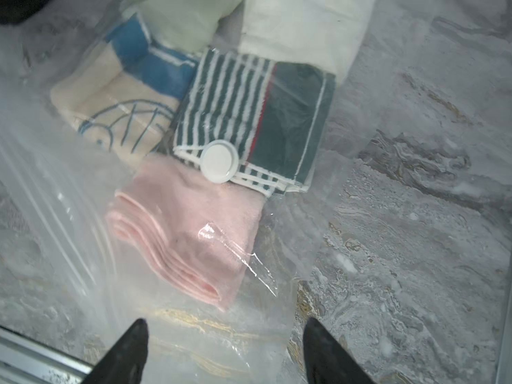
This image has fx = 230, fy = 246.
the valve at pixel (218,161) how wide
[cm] 5.6
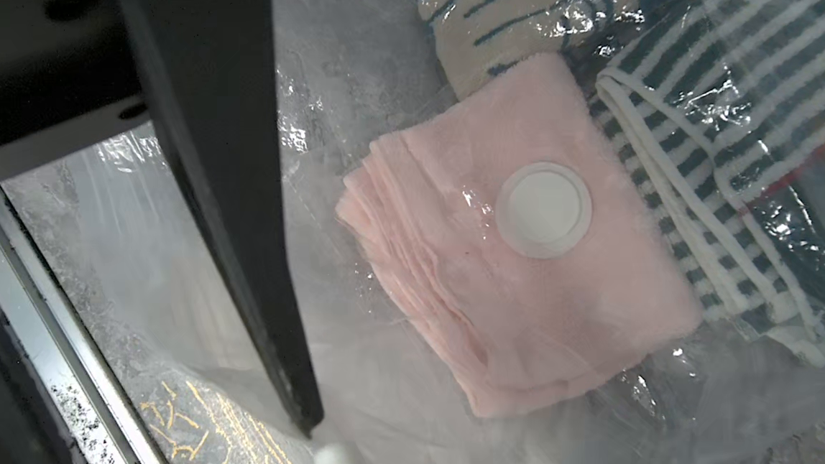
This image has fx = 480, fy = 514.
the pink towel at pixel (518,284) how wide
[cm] 15.4
